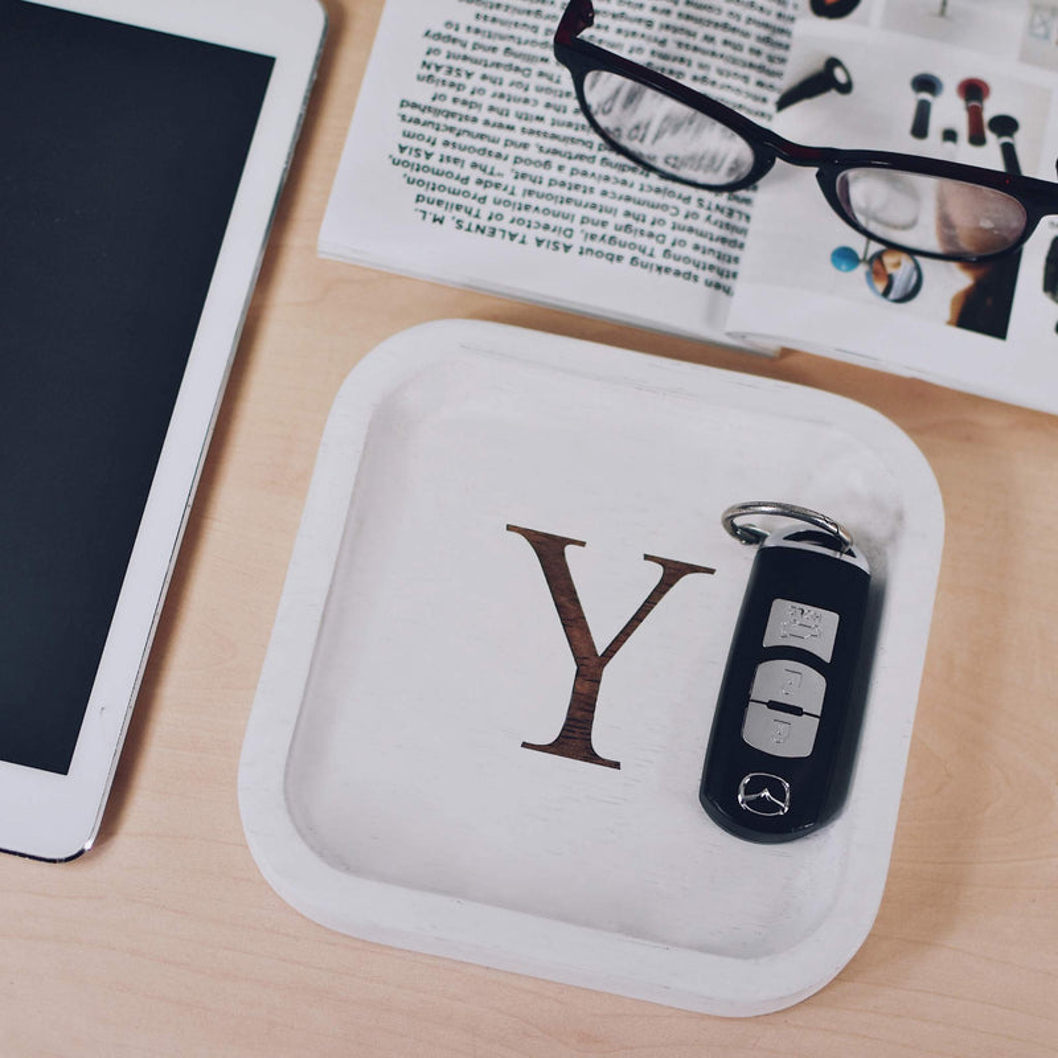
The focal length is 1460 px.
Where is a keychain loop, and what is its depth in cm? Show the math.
Position in the image: (780, 513)
Edge pixels: (721, 516), (851, 533)
Apparent span = √((851 − 721)² + (533 − 516)²) = 131 px
Real span ≈ 3.1 cm
Distance = focal length × real span / apparent span = 1460 × 3.1 / 131 = 34.5 cm
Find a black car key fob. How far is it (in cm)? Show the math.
Position in the image: (790, 681)
Edge pixels: (766, 840), (813, 512)
Apparent span = √((813 − 766)² + (840 − 512)²) = 331 px
Real span ≈ 7.8 cm
Distance = focal length × real span / apparent span = 1460 × 7.8 / 331 = 34.4 cm
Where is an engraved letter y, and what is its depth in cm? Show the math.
Position in the image: (583, 639)
Edge pixels: (578, 758), (583, 541)
Apparent span = √((583 − 578)² + (758 − 541)²) = 217 px
Real span ≈ 5.3 cm
Distance = focal length × real span / apparent span = 1460 × 5.3 / 217 = 35.7 cm
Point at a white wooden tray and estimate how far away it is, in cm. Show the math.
Position in the image: (499, 665)
Edge pixels: (552, 337), (583, 983)
Apparent span = √((583 − 552)² + (983 − 337)²) = 647 px
Real span ≈ 15.7 cm
Distance = focal length × real span / apparent span = 1460 × 15.7 / 647 = 35.4 cm
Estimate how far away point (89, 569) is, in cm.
35.6
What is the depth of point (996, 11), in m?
0.392
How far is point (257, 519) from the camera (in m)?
0.368
